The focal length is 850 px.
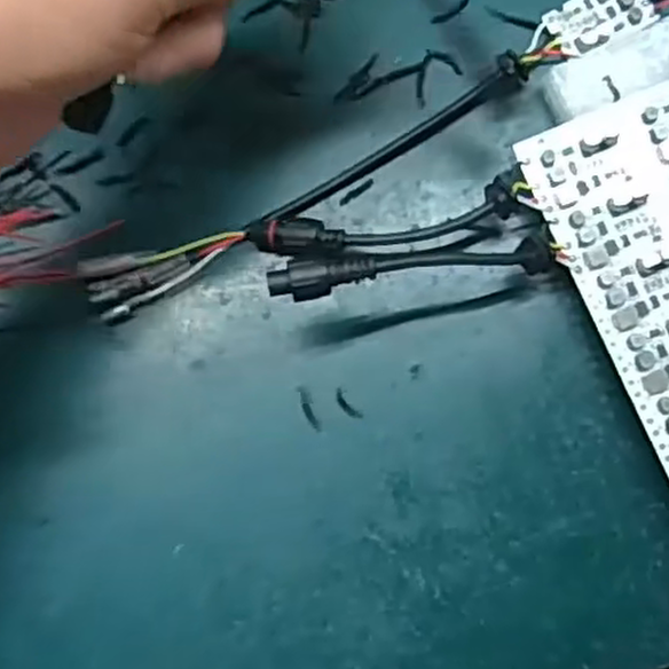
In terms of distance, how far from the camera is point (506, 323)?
30.2 centimetres

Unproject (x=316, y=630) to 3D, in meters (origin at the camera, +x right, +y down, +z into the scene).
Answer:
(-0.005, 0.100, 0.294)

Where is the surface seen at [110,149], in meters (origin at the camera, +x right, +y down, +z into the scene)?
(-0.080, -0.067, 0.320)

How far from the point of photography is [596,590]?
0.289 meters

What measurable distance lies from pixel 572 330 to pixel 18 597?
209 mm

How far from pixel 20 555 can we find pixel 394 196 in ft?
0.582

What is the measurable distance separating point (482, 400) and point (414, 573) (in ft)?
0.210

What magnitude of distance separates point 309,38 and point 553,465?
18.2 centimetres

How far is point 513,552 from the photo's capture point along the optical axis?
0.293 meters

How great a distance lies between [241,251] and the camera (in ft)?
1.019

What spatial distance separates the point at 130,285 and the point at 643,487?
193 mm

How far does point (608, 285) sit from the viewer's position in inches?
11.16

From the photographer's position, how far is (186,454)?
30.4cm

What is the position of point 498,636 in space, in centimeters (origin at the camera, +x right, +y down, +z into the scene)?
(5.6, 10.3, 29.0)

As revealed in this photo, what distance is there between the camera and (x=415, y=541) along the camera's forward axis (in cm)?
29.7

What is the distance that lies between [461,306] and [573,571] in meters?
0.101

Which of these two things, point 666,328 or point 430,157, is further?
point 430,157

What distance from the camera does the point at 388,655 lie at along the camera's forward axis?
11.50 inches

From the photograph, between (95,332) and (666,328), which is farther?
(95,332)

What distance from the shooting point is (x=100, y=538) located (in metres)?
0.305
